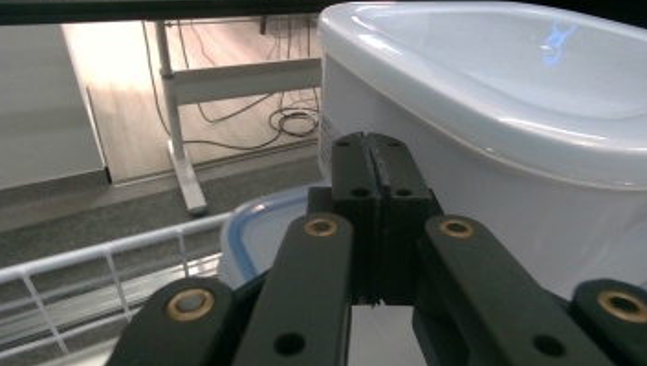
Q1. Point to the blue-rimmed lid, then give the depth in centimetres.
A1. (250,227), 13.8 centimetres

